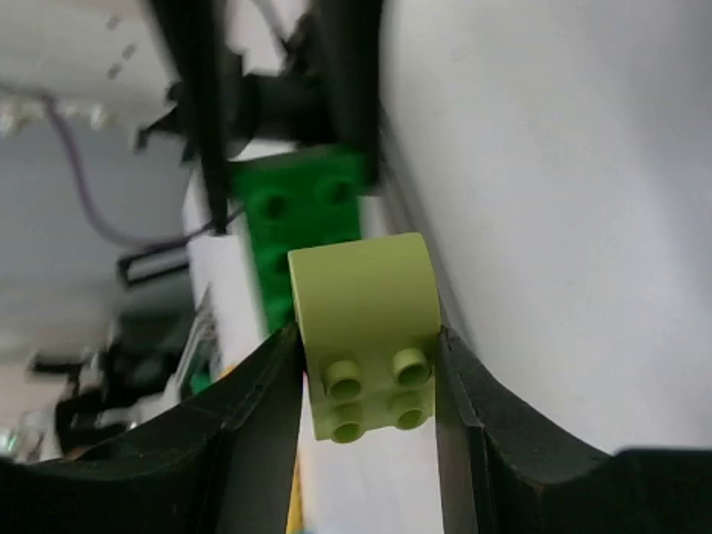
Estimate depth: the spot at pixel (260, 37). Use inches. Maybe 27.3 in.
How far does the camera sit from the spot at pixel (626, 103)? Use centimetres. The spot at pixel (626, 103) sits about 25.8 cm away.
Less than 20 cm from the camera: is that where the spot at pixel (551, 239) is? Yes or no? no
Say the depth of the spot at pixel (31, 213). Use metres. 2.284 m.
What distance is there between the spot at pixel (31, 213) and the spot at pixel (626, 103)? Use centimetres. Estimated: 241.7 cm.
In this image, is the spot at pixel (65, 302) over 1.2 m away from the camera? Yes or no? yes
